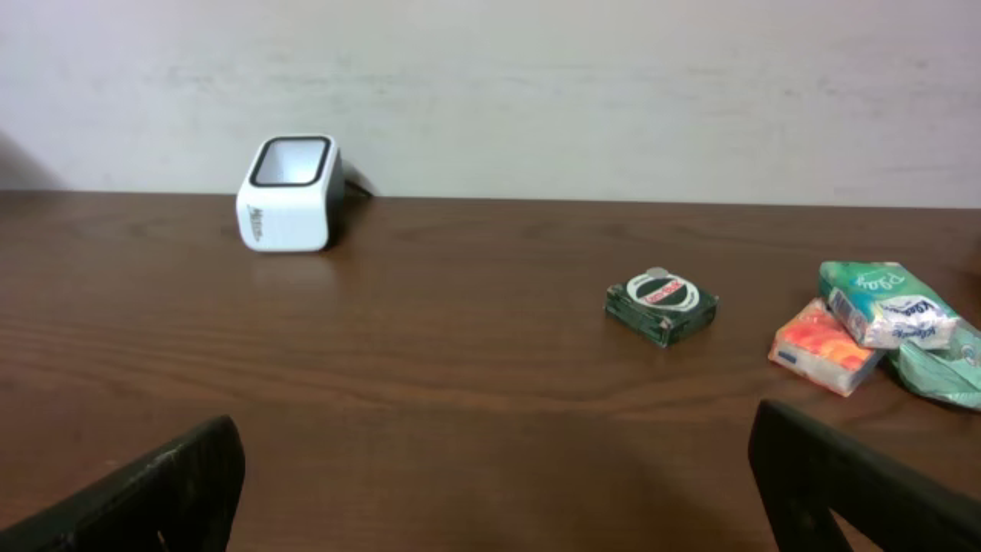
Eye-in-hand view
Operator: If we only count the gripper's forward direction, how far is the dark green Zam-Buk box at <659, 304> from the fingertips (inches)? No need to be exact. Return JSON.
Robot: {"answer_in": 11}
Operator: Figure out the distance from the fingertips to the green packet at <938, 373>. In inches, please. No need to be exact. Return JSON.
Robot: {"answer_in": 14}
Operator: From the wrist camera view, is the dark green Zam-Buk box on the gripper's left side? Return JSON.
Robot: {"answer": false}
